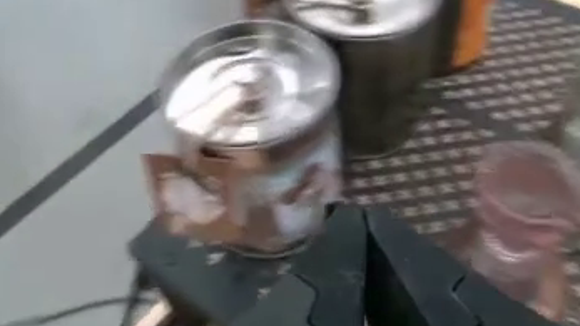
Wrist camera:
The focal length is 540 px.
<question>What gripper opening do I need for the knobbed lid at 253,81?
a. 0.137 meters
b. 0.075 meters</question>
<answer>b</answer>
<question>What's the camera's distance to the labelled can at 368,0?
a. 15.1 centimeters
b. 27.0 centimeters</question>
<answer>b</answer>
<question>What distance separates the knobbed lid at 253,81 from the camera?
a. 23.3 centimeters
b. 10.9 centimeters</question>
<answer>a</answer>
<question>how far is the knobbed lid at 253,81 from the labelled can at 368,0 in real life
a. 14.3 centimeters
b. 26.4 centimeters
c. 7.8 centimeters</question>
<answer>c</answer>
